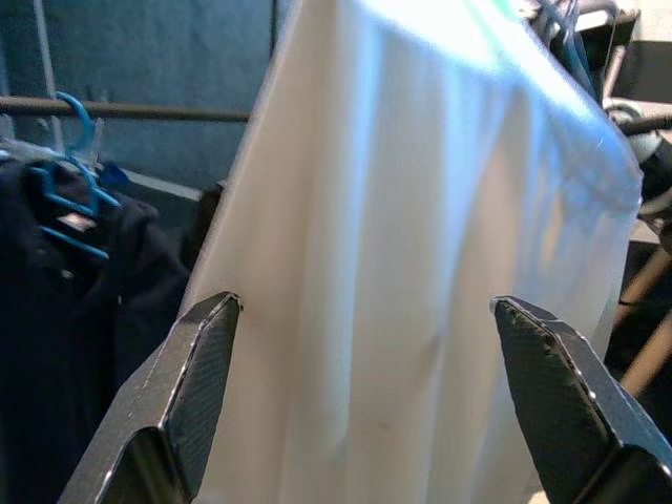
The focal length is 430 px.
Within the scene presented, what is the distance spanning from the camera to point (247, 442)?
0.353ft

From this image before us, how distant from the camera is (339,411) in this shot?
10.9cm

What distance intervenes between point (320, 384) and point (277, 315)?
21 millimetres

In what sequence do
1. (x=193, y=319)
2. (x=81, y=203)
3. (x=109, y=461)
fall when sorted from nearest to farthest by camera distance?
(x=109, y=461) → (x=193, y=319) → (x=81, y=203)

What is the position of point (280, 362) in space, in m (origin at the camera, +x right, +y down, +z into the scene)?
(-0.014, 0.028, 0.106)

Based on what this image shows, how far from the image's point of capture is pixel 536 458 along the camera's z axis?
0.085 metres

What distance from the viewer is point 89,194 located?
412 millimetres

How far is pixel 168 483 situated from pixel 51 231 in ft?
1.310

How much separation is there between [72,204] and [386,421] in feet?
1.277

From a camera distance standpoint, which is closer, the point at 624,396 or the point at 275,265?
the point at 624,396

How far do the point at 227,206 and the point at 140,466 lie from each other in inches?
2.15

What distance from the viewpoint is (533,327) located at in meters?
0.092

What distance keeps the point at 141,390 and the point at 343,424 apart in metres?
0.056

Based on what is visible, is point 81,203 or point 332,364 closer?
point 332,364

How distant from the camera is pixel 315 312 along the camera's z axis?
10.3 centimetres

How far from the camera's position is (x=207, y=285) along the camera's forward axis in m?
0.102

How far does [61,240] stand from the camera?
0.402 meters

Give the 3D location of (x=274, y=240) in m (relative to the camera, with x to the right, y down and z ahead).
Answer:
(-0.015, -0.002, 0.100)

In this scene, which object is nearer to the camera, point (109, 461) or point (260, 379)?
point (109, 461)

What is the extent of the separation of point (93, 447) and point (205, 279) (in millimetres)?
45

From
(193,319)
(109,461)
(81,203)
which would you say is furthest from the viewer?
(81,203)

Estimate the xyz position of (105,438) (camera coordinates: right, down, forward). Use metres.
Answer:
(-0.035, 0.028, 0.064)

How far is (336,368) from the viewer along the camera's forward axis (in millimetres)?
107
